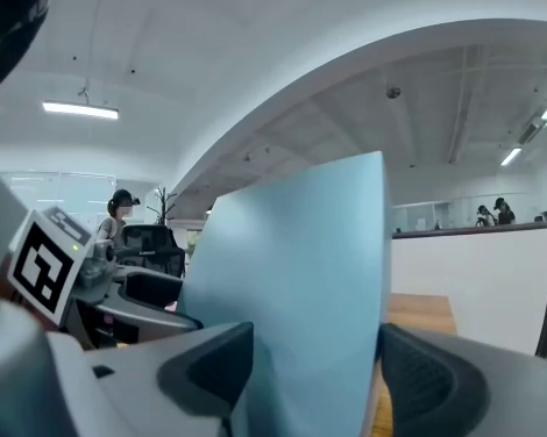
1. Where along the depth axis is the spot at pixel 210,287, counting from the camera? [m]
0.15 metres
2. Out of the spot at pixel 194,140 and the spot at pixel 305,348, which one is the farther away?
the spot at pixel 194,140
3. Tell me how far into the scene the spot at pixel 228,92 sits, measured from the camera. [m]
1.95 metres
